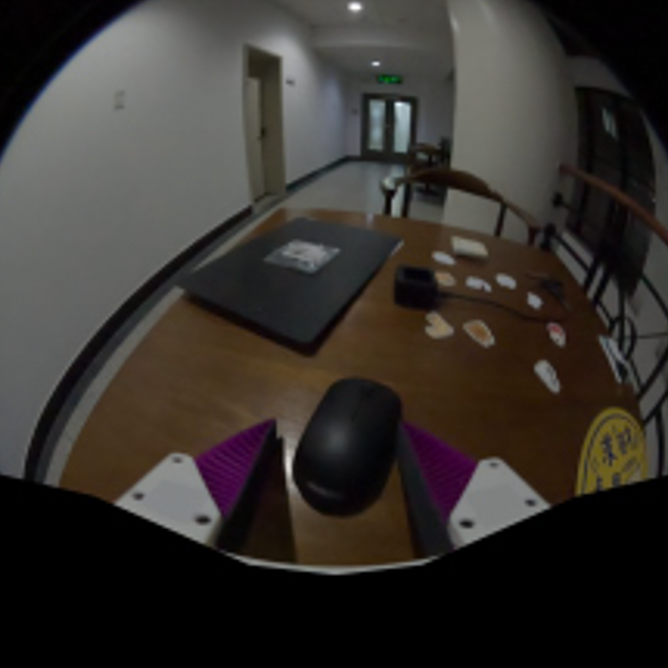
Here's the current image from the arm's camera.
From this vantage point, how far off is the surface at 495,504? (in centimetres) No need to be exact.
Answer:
7 cm
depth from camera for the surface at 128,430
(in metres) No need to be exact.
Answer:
0.19 m
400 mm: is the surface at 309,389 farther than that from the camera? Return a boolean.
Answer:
false
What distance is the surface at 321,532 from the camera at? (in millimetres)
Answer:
145 mm
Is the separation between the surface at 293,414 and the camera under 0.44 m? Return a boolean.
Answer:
true
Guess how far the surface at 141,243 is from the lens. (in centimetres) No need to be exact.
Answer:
144 cm
